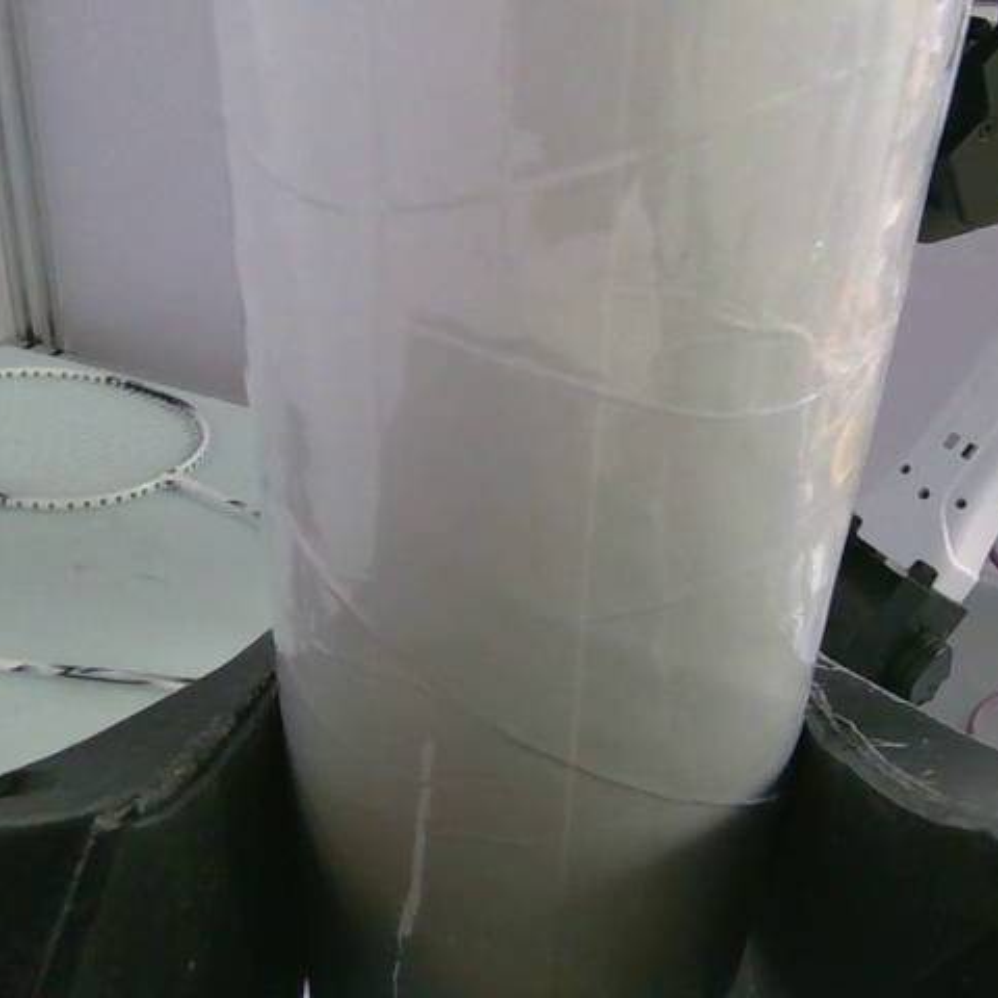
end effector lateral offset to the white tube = 0.4 cm to the right
